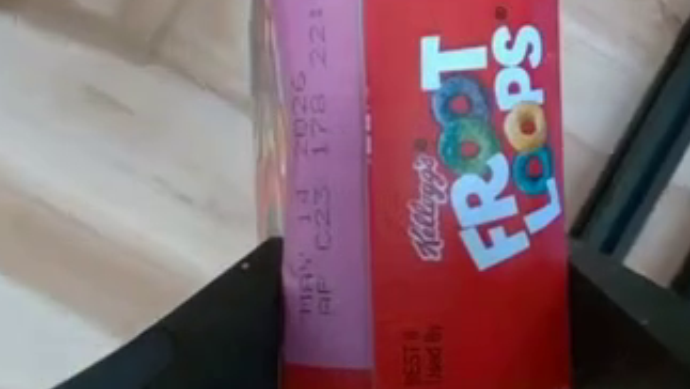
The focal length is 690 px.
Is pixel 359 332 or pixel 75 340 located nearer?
pixel 359 332

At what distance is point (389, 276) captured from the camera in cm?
8.4

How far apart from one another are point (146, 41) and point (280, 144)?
189mm

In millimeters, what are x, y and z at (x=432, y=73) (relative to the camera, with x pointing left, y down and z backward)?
(-10, -15, -82)

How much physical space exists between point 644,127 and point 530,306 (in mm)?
231

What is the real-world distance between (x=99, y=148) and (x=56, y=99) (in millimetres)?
24

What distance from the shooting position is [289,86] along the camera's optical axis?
0.085 m

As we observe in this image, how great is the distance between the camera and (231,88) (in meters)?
0.265

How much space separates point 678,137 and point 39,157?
0.256 metres

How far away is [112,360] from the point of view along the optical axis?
0.068 metres

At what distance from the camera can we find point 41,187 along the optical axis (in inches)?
10.10

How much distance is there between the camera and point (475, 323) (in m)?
0.085

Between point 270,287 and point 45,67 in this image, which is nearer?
point 270,287

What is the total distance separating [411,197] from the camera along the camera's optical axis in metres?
0.083

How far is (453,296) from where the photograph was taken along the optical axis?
0.084m

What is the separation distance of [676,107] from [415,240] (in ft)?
0.813

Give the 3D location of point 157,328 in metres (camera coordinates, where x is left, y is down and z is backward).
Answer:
(0.020, 0.014, -0.075)

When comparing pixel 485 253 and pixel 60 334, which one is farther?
pixel 60 334

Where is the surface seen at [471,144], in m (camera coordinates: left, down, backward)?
(-0.015, -0.006, -0.083)

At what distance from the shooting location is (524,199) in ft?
0.279
